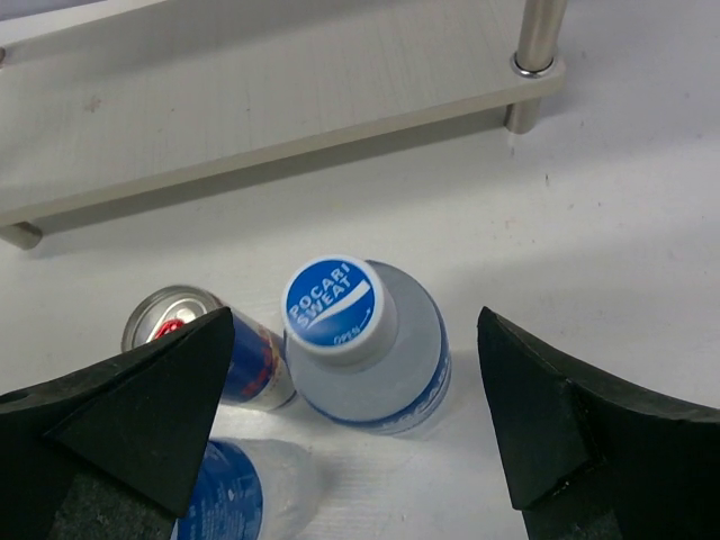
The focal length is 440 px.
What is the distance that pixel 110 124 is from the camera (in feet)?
1.178

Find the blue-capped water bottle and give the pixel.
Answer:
(389,377)

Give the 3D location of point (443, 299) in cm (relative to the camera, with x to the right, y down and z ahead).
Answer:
(5.5, 2.4, 32.5)

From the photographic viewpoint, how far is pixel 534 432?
0.095 meters

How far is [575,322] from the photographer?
0.304 m

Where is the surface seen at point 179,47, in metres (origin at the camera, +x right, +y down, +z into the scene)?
(-0.165, -0.191, 0.380)

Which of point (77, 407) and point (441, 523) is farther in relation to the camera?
point (441, 523)

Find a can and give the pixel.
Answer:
[178, 322]

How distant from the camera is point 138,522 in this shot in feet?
0.298

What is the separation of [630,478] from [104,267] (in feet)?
1.394

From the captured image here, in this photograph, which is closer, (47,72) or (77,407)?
(77,407)

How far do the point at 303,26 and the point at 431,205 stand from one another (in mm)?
184

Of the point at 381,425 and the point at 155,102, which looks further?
the point at 155,102

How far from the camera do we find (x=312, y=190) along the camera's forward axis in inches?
14.93

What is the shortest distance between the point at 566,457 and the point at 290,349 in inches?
3.67

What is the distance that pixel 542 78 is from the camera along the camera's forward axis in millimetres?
306

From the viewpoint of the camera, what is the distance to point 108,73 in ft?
1.255

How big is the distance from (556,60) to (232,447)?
12.52 inches

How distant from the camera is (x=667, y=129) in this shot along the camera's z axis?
346 millimetres
